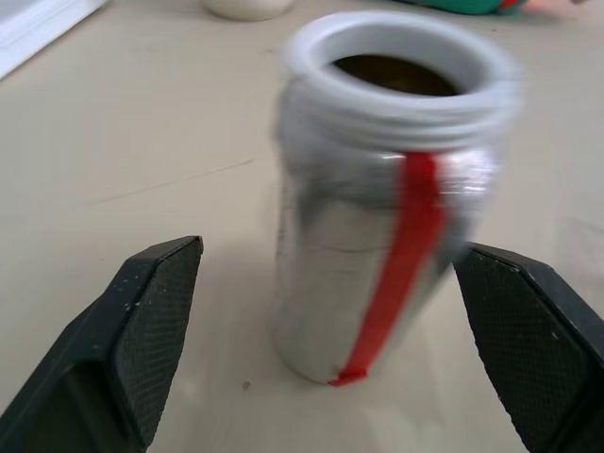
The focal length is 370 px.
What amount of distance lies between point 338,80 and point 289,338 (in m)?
0.074

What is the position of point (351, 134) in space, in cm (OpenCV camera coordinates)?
(0.9, -1.6, 6.4)

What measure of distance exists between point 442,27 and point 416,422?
0.339 ft

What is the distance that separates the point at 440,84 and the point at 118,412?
0.089 metres

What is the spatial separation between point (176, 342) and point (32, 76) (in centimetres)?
24.7

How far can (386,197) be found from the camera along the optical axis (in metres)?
0.066

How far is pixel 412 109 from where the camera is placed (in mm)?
61

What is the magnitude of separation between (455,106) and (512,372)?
0.052 meters

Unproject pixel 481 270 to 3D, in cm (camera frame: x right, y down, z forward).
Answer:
(4.2, 1.0, 8.6)

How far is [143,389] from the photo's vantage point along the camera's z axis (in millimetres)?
65

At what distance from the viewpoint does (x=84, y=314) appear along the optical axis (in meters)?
0.064

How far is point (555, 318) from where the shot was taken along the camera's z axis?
63mm

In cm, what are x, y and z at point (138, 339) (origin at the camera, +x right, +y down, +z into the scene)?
(-2.8, 1.9, 6.3)

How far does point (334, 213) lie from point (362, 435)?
0.235ft

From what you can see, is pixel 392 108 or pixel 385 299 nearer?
pixel 392 108

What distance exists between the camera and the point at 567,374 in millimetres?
60

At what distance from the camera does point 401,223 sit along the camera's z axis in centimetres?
6.9

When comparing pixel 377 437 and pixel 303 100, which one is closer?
pixel 303 100

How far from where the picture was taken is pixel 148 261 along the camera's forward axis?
2.93 inches

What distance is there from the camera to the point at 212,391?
0.107 m

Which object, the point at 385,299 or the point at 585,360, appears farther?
the point at 385,299
